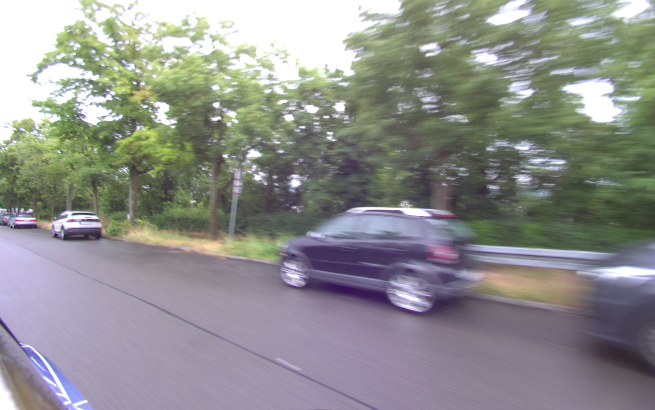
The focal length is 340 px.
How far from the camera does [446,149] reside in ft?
23.7

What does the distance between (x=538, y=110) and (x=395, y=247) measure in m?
4.50

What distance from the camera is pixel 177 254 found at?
12.3m

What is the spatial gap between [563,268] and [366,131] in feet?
15.8

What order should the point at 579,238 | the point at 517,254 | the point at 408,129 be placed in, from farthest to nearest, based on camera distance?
1. the point at 579,238
2. the point at 408,129
3. the point at 517,254

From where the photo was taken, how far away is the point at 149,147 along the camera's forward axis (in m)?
15.7

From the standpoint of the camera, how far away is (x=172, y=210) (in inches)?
1040

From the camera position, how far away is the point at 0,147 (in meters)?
37.6

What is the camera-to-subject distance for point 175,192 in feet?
90.2

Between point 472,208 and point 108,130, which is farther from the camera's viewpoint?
point 108,130

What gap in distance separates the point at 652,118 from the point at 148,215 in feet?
98.5

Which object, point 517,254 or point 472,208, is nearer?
point 517,254

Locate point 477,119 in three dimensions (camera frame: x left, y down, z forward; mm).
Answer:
(-3555, -1882, 7820)

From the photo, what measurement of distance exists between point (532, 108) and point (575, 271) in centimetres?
276

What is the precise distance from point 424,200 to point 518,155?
3.25 m

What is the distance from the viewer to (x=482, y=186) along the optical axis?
11.3 metres

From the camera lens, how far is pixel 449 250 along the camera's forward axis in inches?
188

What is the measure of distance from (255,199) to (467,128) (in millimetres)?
13974

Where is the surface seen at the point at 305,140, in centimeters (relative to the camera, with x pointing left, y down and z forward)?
(71, -257, 1435)

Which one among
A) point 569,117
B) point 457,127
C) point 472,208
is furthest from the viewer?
point 472,208

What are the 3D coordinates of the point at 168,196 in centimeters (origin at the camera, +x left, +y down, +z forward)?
(1260, -54, 2781)

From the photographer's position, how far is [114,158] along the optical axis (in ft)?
58.3

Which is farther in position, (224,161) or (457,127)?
(224,161)
